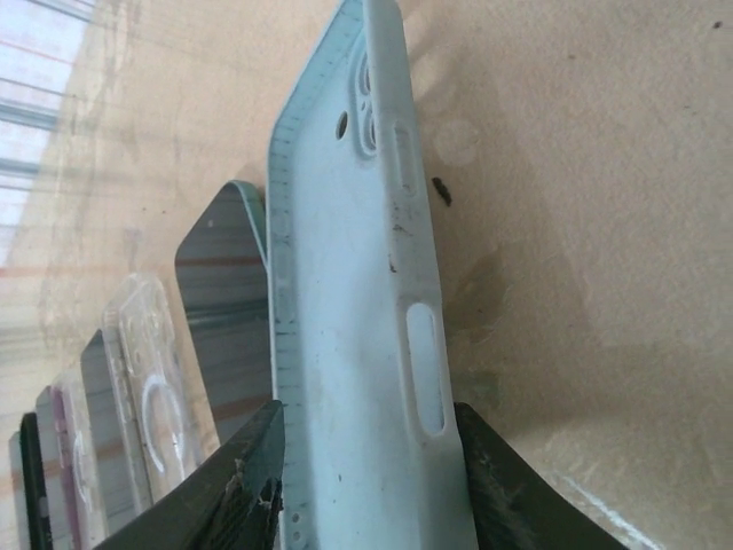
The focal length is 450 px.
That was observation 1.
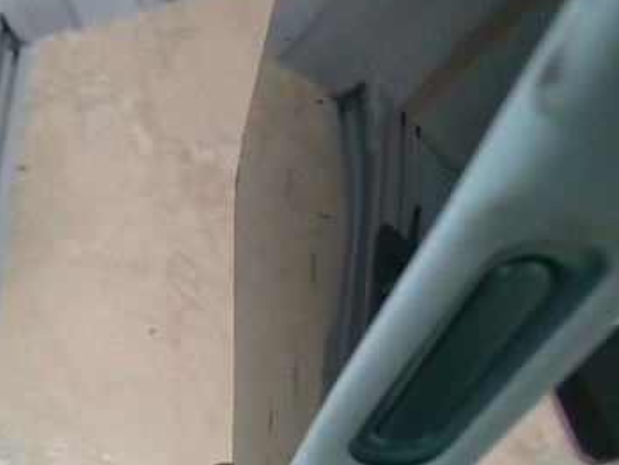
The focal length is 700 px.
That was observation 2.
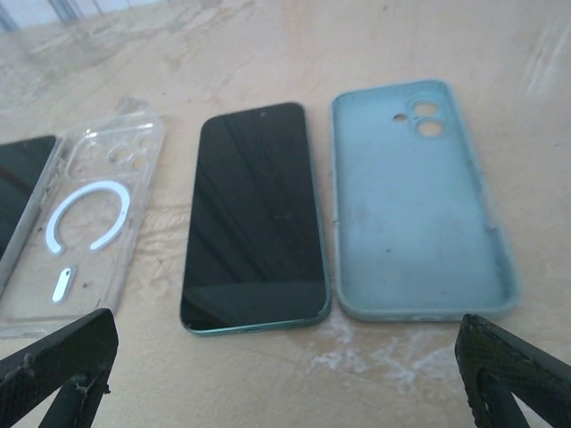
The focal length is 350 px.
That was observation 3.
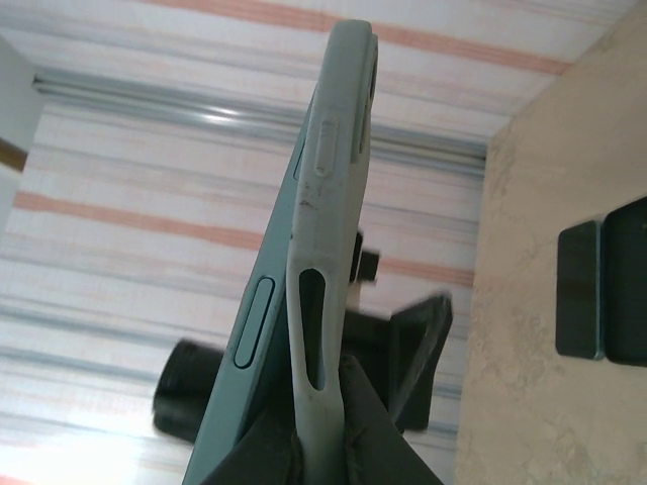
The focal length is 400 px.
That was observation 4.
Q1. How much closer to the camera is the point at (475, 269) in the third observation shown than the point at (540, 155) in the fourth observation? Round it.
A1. 17 in

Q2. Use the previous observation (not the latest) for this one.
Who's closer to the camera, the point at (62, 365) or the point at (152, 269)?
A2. the point at (62, 365)

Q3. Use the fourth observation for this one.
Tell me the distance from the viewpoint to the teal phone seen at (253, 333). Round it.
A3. 3 in

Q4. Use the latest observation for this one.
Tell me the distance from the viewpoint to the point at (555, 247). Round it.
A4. 20 in

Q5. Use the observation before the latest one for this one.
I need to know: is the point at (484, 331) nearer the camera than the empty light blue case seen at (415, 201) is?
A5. yes

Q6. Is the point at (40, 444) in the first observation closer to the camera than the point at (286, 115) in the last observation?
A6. yes

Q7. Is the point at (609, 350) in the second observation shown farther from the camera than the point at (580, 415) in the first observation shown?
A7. yes

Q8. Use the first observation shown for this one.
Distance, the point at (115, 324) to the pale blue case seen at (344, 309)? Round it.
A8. 9 in

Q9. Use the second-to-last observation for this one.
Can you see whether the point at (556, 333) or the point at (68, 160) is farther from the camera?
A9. the point at (68, 160)

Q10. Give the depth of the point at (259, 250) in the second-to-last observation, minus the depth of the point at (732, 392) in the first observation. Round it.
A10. 4 in

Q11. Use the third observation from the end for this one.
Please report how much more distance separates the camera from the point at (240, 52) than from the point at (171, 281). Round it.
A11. 6 in

